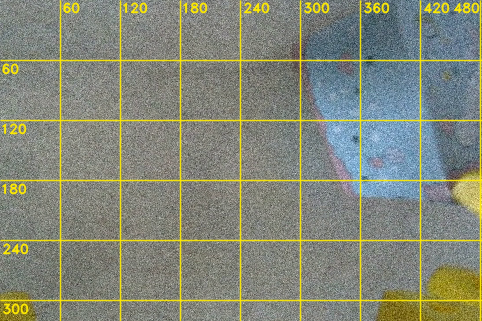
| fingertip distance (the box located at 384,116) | 17.0 centimeters. |
